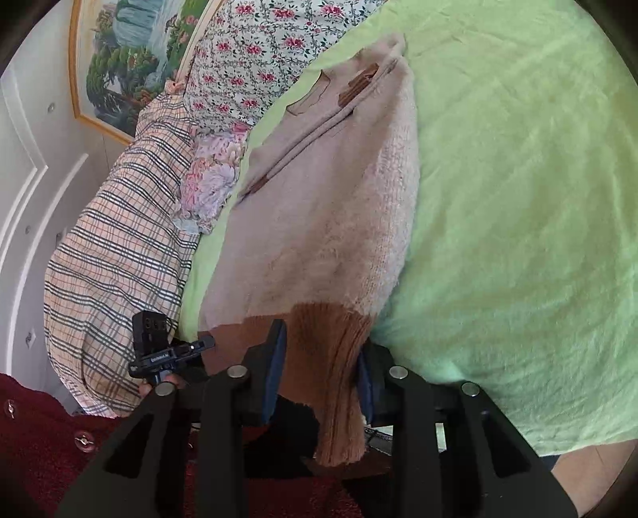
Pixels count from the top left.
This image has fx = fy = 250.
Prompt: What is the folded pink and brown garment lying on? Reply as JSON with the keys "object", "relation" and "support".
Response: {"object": "folded pink and brown garment", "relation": "on", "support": "light green sheet"}

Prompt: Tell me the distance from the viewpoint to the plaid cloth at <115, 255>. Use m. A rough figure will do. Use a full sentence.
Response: The distance from the camera to the plaid cloth at <115, 255> is 0.59 metres.

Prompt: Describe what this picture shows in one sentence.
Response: A black two-jawed gripper is at a folded pink and brown knitted garment on a light green sheet, with plaid and floral fabrics and a framed landscape picture nearby.

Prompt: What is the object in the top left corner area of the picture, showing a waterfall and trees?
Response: A framed landscape picture

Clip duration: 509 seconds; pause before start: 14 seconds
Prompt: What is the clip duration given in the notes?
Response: The clip duration is 509 seconds.

